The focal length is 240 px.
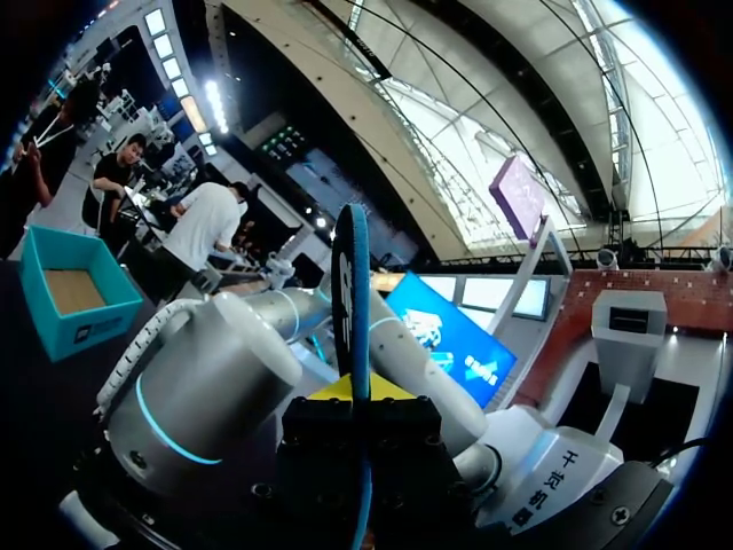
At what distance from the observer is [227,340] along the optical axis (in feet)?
0.425

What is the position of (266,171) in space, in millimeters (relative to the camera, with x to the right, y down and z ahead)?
(-2496, -2784, 5377)

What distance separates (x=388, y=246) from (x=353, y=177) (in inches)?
82.91

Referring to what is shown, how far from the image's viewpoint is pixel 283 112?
4.851m

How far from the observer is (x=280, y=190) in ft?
18.609

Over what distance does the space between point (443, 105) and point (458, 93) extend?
0.463m

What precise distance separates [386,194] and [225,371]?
6.551 m

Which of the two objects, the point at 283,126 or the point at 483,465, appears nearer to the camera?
the point at 483,465

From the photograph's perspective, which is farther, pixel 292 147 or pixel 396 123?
pixel 292 147

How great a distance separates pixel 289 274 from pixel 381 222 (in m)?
3.836

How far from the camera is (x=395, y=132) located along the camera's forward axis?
4695mm

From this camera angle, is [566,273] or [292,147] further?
[292,147]

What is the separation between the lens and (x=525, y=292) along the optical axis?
2.614 meters

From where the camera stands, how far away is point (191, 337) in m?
0.126

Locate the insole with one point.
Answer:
(352, 288)

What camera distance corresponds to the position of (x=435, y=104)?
11.831ft

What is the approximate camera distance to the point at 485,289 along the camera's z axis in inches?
133.19

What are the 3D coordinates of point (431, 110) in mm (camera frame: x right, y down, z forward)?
(1318, -3347, 3788)
